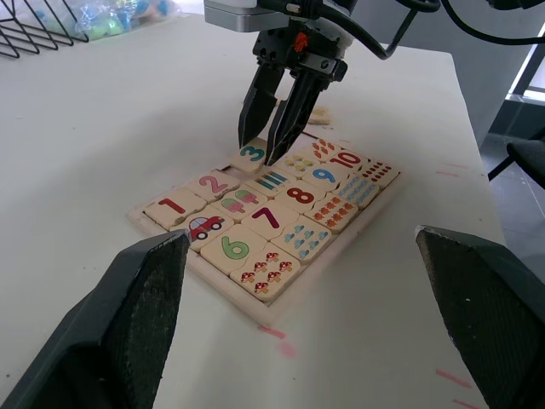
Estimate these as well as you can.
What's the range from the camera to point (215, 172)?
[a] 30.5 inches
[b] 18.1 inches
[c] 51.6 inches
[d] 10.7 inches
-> [d] 10.7 inches
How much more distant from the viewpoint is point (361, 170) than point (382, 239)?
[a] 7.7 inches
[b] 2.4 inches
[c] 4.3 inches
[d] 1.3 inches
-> [b] 2.4 inches
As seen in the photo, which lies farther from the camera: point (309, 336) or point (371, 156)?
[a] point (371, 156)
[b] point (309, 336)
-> [a] point (371, 156)
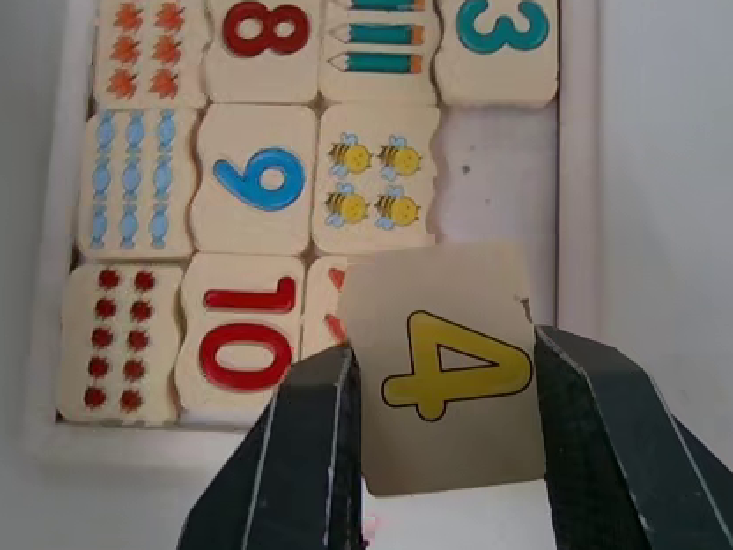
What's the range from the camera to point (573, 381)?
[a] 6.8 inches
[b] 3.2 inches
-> [b] 3.2 inches
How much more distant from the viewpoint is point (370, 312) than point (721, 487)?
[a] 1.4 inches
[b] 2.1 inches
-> [a] 1.4 inches
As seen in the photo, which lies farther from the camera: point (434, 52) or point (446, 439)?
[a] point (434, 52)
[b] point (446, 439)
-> [a] point (434, 52)
